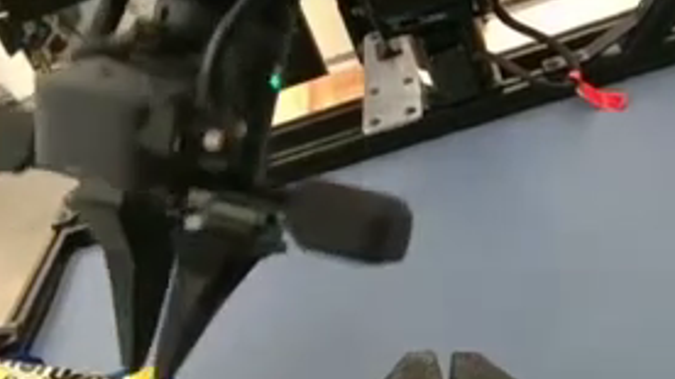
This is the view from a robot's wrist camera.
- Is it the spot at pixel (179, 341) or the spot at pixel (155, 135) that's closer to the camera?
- The spot at pixel (155, 135) is nearer.
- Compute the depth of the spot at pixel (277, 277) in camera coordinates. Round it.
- 56 cm from the camera.
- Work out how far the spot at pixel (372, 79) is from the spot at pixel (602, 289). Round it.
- ~33 cm
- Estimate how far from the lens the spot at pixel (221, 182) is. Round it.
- 31 cm or so.
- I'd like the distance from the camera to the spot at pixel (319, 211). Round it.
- Roughly 30 cm from the viewpoint.
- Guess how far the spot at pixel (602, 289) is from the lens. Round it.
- 43 cm, roughly.
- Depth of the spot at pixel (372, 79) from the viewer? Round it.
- Approximately 70 cm.
